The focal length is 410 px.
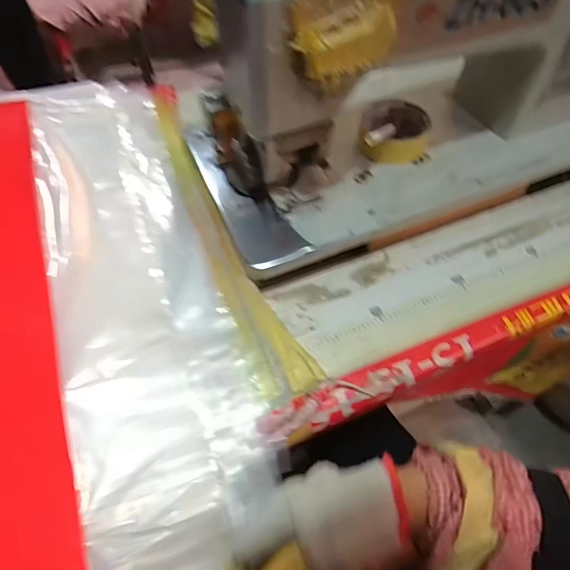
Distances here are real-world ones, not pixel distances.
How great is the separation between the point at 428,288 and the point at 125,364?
12.00 inches

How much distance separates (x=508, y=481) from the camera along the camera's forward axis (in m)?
0.256

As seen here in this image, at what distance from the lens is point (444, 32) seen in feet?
1.124

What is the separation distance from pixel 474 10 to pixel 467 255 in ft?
0.765

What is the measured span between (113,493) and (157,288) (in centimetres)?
17.5

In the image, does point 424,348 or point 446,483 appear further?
point 424,348

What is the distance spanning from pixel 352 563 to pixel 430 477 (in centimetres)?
6.9

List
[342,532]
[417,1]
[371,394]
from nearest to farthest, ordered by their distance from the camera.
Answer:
[342,532] → [417,1] → [371,394]

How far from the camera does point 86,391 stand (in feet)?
1.001

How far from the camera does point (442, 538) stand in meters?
0.241

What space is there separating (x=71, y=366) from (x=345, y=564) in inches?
9.27

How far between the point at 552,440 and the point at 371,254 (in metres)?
0.967

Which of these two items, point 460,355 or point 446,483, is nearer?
point 446,483

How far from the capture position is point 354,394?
36.6 cm

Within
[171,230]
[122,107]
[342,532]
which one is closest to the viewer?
[342,532]

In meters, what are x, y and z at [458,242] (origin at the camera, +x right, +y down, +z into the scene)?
(0.200, -0.049, 0.471)

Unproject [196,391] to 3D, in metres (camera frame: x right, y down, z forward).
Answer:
(-0.071, 0.086, 0.331)

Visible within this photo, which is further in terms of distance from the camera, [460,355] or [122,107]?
[122,107]

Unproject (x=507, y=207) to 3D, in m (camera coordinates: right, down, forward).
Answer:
(0.281, -0.098, 0.518)

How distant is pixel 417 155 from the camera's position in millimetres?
475

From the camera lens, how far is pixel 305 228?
40.8 centimetres

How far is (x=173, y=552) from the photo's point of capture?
0.271 meters

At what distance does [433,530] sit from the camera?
0.243 meters
